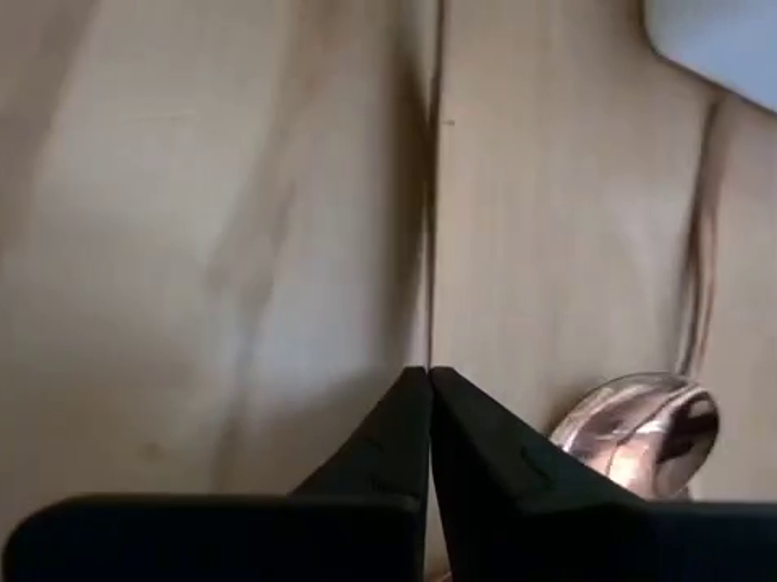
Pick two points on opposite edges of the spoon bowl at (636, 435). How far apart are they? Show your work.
Physical size ≈ 3.3 cm
Edges: (590, 392), (703, 462)
Size in the image = √((703 − 590)² + (462 − 392)²) = 133 px
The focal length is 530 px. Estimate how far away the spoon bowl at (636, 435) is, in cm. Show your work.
Depth = focal length × physical size ÷ size in the image = 530 × 3.3 ÷ 133 = 13.2 cm
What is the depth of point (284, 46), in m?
0.118
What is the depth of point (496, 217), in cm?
13.7
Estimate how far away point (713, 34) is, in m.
0.169
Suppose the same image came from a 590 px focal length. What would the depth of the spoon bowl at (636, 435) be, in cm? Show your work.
Depth = focal length × physical size ÷ size in the image = 590 × 3.3 ÷ 133 = 14.6 cm
